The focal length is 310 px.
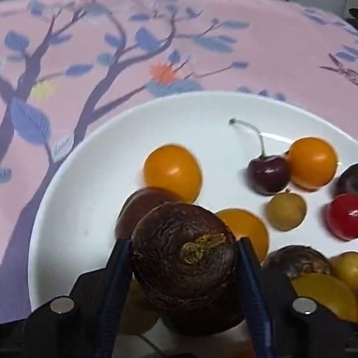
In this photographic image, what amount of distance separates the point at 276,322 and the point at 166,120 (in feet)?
0.551

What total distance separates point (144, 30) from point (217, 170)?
0.199 metres

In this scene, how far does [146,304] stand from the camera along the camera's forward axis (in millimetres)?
135

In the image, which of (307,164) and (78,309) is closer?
(78,309)

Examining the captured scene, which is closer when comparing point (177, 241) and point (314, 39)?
point (177, 241)

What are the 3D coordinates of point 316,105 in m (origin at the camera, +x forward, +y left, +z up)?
(0.301, -0.145, 0.077)

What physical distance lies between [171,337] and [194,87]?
0.683 feet

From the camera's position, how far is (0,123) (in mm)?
214

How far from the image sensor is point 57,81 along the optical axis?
0.251 metres

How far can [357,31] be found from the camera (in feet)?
1.549

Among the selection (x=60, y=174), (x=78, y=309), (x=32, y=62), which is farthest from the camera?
(x=32, y=62)

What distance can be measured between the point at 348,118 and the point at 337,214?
0.525ft

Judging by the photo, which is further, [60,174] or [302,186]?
[302,186]

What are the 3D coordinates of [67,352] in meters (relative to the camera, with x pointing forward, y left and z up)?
(0.063, 0.027, -0.042)

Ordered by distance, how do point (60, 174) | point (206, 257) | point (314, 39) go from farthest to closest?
point (314, 39)
point (60, 174)
point (206, 257)

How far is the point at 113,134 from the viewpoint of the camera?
194 millimetres

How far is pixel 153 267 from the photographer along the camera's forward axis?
10.8 centimetres

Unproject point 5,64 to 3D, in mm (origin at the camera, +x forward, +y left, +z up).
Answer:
(256, 169, 110)

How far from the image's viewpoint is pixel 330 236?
19.9cm

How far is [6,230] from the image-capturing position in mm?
165

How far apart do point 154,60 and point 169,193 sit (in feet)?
0.578

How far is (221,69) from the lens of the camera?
0.301 m

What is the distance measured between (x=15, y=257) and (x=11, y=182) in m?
0.055
